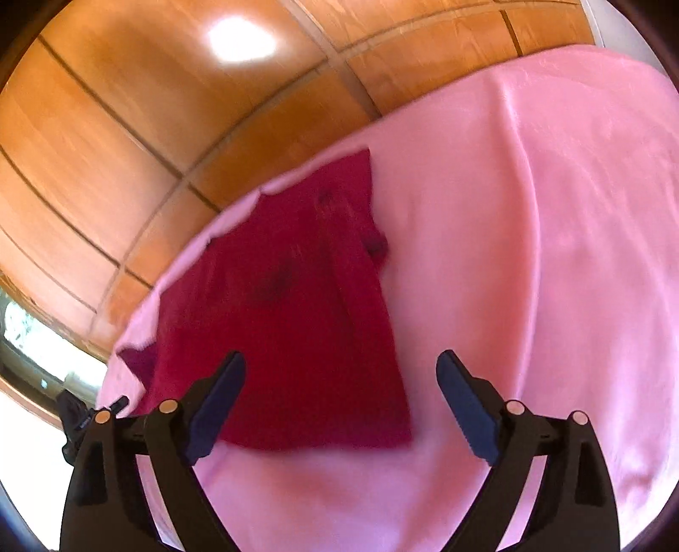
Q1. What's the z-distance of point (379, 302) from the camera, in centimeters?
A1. About 17.5 centimeters

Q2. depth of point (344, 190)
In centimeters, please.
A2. About 25.2 centimeters

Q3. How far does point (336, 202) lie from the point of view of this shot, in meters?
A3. About 0.244 meters

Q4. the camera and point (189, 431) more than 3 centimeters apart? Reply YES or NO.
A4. YES

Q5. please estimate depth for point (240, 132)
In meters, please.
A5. About 0.404 meters

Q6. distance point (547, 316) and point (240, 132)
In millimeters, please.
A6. About 513 millimeters

